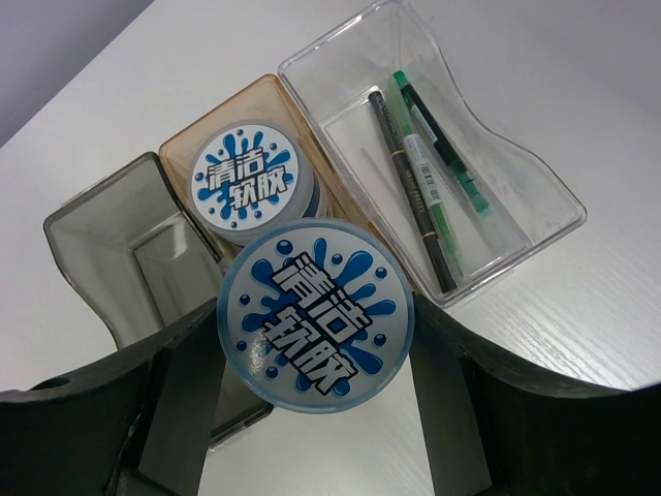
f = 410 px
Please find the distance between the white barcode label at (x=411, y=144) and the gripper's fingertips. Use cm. 14.8 cm
